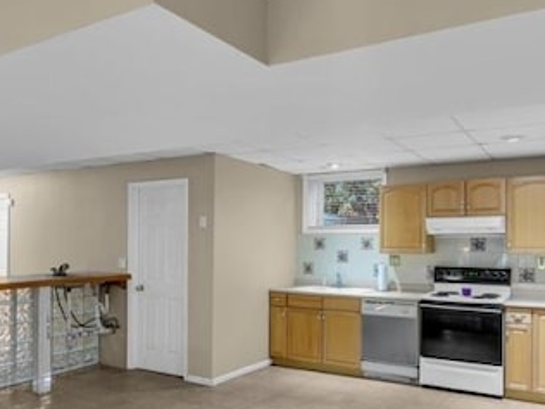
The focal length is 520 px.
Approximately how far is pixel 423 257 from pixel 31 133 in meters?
4.13

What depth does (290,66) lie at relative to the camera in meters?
2.04

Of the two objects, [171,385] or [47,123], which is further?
[171,385]

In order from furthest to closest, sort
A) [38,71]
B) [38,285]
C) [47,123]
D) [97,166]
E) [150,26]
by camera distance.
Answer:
[97,166] > [38,285] > [47,123] > [38,71] > [150,26]

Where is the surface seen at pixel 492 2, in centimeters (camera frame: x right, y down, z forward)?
(66, -60, 161)

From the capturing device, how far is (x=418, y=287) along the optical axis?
571cm

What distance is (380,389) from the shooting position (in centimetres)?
498

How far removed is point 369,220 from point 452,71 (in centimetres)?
411

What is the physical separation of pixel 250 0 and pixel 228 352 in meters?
4.06

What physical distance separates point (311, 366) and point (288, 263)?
51.6 inches

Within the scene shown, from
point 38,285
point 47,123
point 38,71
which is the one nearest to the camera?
point 38,71

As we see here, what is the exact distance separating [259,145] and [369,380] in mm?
2676

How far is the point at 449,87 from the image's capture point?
2.31m

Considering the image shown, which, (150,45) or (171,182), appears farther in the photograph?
(171,182)

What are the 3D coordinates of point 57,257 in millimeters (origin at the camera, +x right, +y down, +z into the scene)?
(-2643, 670, 6341)

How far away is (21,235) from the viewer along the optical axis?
6.66 meters

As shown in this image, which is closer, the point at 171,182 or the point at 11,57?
the point at 11,57

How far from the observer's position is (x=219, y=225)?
5.22m

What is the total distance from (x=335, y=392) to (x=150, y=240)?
99.1 inches

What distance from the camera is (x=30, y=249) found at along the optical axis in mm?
6572

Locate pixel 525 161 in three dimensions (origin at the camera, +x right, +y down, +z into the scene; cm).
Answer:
(249, -41, 515)

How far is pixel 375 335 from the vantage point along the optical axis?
5275 mm

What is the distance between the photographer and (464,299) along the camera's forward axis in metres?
4.88
